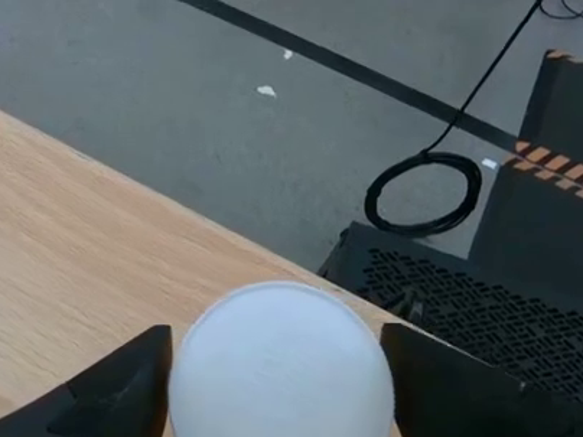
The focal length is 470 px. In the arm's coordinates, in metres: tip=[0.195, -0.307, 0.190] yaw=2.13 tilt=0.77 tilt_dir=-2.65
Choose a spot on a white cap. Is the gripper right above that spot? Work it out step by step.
White cap: pixel (283, 395)
Where the gripper would land: (275, 341)
Error right in the picture ≈ -0.002 m
Error up in the picture ≈ -0.015 m
Picture right, in the arm's axes = (cos(yaw), sin(yaw)) = (cos(2.13), sin(2.13)) = (-0.531, 0.848)
Picture up, in the arm's axes = (-sin(yaw), cos(yaw)) = (-0.848, -0.531)
Move = error right × picture right + error up × picture up = -0.002 × (-0.531, 0.848) + (-0.015) × (-0.848, -0.531) = (0.014, 0.006) m
Goal = tip + move = (0.195, -0.307) + (0.014, 0.006) = (0.209, -0.301) m
Distance to move = √(0.014² + 0.006²) = 0.015 m
Lined up (within 0.02 m)? 0.015 < 0.02, so yes
